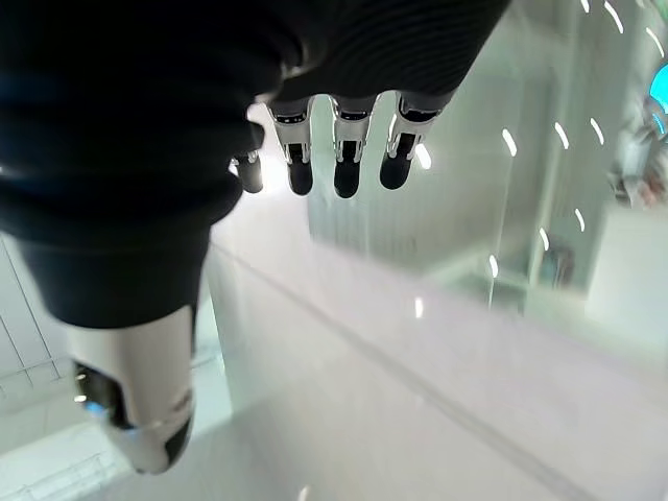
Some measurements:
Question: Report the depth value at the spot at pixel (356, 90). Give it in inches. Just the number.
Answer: 3.7

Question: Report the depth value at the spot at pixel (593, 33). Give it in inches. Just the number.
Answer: 11.5

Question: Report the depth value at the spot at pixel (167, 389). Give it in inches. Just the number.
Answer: 3.5

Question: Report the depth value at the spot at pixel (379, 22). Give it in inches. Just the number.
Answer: 2.8

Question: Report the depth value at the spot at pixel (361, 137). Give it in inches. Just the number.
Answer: 6.4

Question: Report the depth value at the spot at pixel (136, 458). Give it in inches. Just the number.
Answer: 3.9

